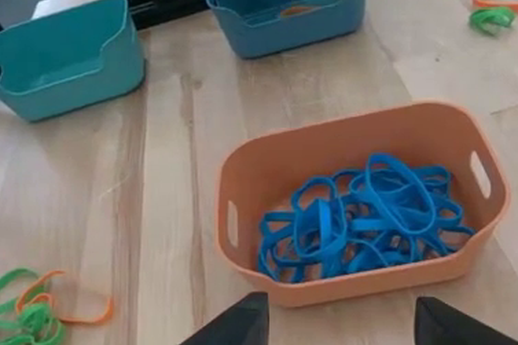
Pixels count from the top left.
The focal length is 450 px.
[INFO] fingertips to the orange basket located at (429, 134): 20.4 cm
